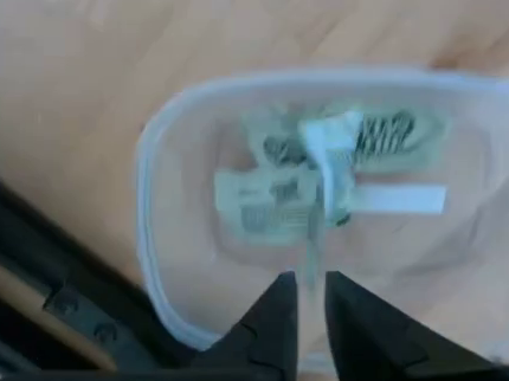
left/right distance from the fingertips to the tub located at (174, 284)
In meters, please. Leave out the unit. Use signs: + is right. -0.057
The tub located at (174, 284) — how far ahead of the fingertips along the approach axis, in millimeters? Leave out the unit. 64
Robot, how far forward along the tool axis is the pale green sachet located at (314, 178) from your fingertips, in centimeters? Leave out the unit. 4.5
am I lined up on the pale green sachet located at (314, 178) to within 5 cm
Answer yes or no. Yes.
